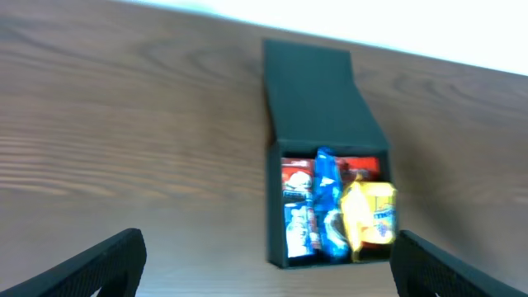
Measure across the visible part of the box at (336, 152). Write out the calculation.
Real size: about 20.5 cm
Opposite edges: (267, 154), (388, 151)
Apparent size = sqrt((388 - 267)^2 + (154 - 151)^2) = 121 px
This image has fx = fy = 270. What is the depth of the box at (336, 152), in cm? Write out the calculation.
Distance = focal length * real size / apparent size = 270 * 20.5 / 121 = 45.7 cm
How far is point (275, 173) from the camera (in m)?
0.41
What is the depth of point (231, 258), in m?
0.42
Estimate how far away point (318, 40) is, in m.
0.57
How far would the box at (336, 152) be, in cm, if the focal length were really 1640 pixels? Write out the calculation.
Distance = focal length * real size / apparent size = 1640 * 20.5 / 121 = 277.9 cm
